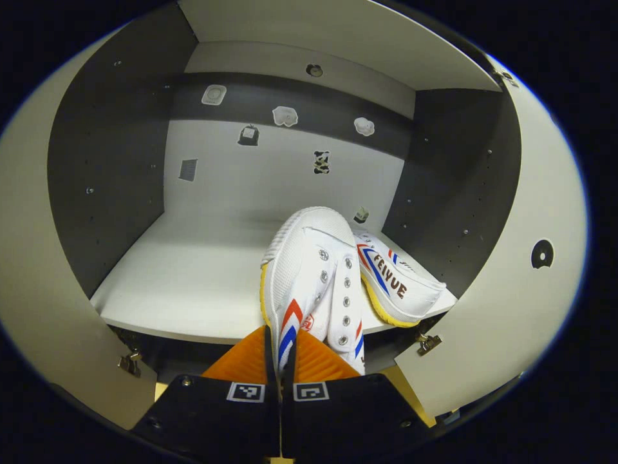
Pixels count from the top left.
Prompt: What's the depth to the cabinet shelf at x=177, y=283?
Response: 18.6 centimeters

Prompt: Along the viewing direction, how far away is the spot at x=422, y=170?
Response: 36.1 centimeters

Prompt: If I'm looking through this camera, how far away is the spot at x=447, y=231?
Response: 30.7 centimeters

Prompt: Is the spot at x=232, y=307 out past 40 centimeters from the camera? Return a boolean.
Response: false

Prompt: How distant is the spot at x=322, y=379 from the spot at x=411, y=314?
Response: 15.4 centimeters

